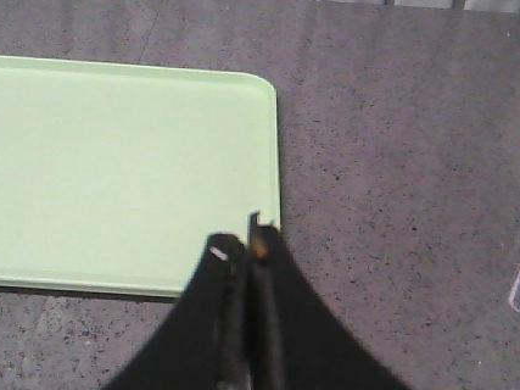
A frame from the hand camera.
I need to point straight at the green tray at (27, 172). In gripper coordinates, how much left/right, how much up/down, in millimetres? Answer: 159 left and 128 down
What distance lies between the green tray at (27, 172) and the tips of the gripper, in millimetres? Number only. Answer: 366
